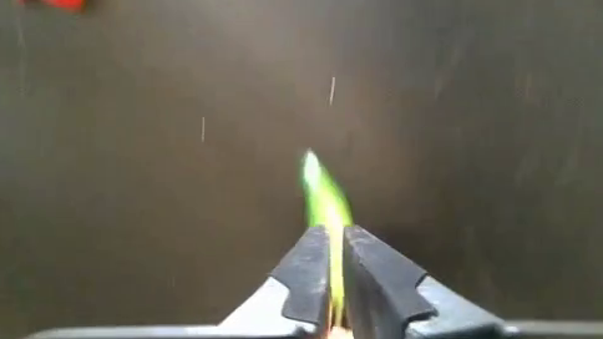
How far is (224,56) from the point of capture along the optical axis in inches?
6.69

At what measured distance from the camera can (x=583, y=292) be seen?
13.4 cm

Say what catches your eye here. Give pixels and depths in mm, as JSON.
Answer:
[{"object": "green pod", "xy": [323, 202], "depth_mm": 157}]

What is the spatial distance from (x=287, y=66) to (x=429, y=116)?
0.058 meters

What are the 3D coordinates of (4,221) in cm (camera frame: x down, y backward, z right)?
(2.6, -20.6, -15.1)

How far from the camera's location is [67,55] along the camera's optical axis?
19.3cm

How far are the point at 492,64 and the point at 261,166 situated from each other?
0.306 ft

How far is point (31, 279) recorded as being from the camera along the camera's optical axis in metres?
0.201

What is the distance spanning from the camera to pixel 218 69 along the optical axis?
0.561 ft

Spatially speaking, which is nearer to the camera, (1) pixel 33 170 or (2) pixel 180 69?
(2) pixel 180 69

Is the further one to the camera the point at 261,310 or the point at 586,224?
the point at 586,224

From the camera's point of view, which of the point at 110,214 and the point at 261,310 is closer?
the point at 261,310

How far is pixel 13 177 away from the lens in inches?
8.01

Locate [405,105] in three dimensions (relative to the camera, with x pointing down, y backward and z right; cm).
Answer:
(-2.4, -15.0, 3.8)

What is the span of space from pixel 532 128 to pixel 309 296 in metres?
0.111

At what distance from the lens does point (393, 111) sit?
15.1cm

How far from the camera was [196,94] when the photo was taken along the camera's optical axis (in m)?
0.174

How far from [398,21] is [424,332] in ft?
0.404
